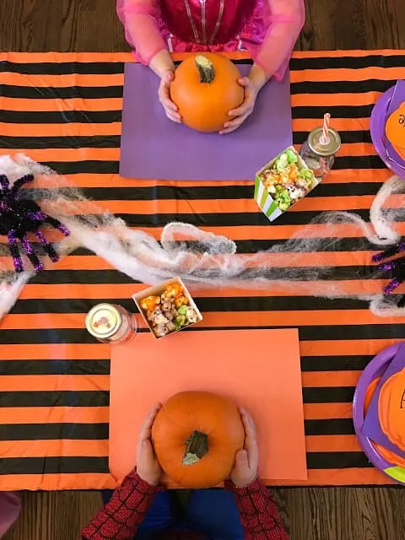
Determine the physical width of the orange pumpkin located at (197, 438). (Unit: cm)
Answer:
20
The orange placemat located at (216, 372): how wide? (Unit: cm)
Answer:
44
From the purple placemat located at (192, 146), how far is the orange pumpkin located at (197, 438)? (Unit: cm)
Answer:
73
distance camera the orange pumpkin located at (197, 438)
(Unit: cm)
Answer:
143
